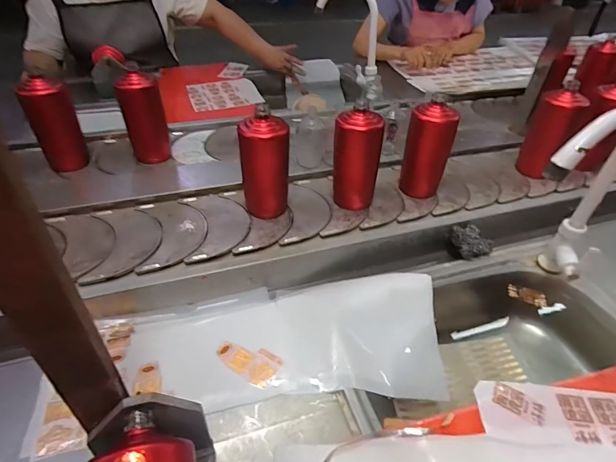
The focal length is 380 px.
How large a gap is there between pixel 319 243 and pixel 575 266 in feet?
1.30

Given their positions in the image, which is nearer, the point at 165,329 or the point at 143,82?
the point at 165,329

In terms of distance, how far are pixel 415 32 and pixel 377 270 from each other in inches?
46.84

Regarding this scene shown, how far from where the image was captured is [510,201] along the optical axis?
76.8 cm

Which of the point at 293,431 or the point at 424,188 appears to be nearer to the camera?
the point at 293,431

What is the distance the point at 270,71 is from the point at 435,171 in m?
0.82

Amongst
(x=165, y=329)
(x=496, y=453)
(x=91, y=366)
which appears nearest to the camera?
(x=91, y=366)

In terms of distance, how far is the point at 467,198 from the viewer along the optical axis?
76.5cm

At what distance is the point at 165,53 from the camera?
1.32 m

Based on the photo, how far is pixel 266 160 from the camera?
0.63 m

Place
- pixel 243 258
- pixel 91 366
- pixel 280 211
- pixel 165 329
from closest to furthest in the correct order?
pixel 91 366, pixel 165 329, pixel 243 258, pixel 280 211

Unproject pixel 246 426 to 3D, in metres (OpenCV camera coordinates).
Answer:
(-0.071, 0.225, 0.442)

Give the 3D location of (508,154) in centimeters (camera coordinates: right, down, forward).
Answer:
(47.5, -18.1, 90.5)

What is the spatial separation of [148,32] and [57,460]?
1.27 m

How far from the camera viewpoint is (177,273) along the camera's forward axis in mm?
594

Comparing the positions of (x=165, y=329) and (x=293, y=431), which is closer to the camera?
(x=293, y=431)

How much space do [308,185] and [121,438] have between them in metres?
0.56

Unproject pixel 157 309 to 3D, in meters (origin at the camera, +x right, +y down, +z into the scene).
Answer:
(-0.230, 0.119, 0.585)

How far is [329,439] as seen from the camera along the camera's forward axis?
1.439 ft

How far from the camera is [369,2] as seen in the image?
102.4cm

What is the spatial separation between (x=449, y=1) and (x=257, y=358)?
1.46 meters

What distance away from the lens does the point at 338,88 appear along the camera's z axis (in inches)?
54.01

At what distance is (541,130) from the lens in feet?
2.55
